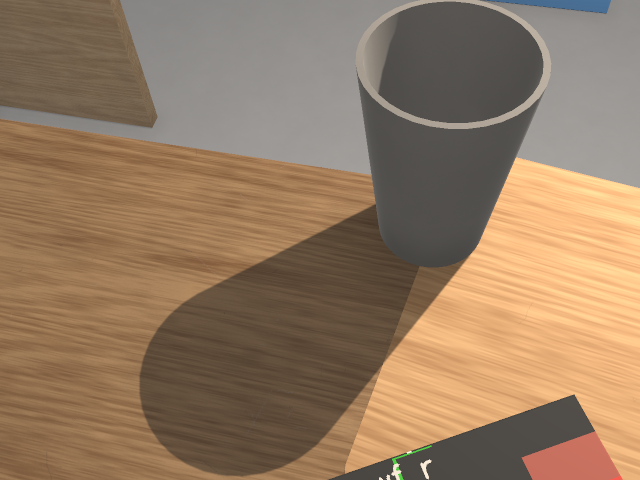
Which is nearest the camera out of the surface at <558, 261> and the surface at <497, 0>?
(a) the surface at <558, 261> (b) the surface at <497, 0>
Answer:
a
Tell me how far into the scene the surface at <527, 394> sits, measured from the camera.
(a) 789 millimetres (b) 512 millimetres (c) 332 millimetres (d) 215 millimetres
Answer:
c
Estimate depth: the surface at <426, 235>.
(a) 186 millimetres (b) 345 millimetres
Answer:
b
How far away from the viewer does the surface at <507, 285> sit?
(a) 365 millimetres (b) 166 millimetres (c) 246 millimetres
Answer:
a
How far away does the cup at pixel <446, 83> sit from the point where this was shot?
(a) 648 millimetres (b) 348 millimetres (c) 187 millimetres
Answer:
b
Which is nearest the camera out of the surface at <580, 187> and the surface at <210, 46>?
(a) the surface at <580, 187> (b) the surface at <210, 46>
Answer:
a
